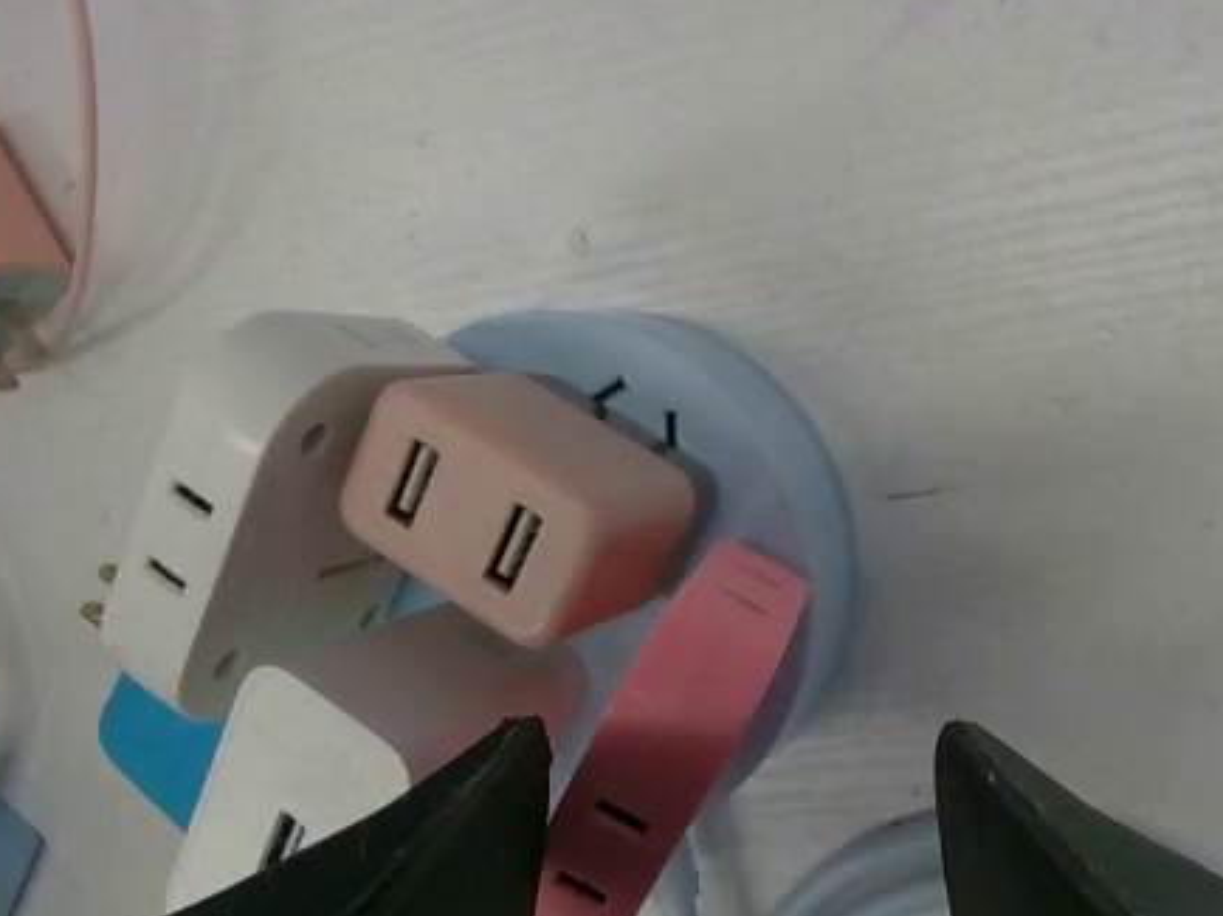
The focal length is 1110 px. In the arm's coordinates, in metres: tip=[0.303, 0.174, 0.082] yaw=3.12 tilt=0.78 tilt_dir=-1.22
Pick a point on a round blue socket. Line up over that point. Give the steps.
Round blue socket: pixel (669, 376)
Spot straight below the gripper: (742, 751)
Gap right in the picture ≈ -0.029 m
Gap up in the picture ≈ 0.051 m
Picture right, in the arm's axes = (cos(yaw), sin(yaw)) = (cos(3.12), sin(3.12)) = (-1.000, 0.022)
Picture up, in the arm's axes = (-sin(yaw), cos(yaw)) = (-0.022, -1.000)
Move = gap right * picture right + gap up * picture up = -0.029 * (-1.000, 0.022) + 0.051 * (-0.022, -1.000) = (0.028, -0.052) m
New position = tip + move = (0.303, 0.174) + (0.028, -0.052) = (0.331, 0.122) m
Length of the move = sqrt(0.028^2 + (-0.052)^2) = 0.059 m
Lined up already (within 0.02 m)? 0.059 >= 0.02, so no
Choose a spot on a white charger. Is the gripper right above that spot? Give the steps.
White charger: pixel (243, 570)
Spot straight below the gripper: (742, 751)
Gap right in the picture ≈ -0.072 m
Gap up in the picture ≈ 0.022 m
Picture right, in the arm's axes = (cos(yaw), sin(yaw)) = (cos(3.12), sin(3.12)) = (-1.000, 0.022)
Picture up, in the arm's axes = (-sin(yaw), cos(yaw)) = (-0.022, -1.000)
Move = gap right * picture right + gap up * picture up = -0.072 * (-1.000, 0.022) + 0.022 * (-0.022, -1.000) = (0.072, -0.024) m
New position = tip + move = (0.303, 0.174) + (0.072, -0.024) = (0.375, 0.150) m
Length of the move = sqrt(0.072^2 + (-0.024)^2) = 0.076 m
Lined up (within 0.02 m)? 0.076 >= 0.02, so no
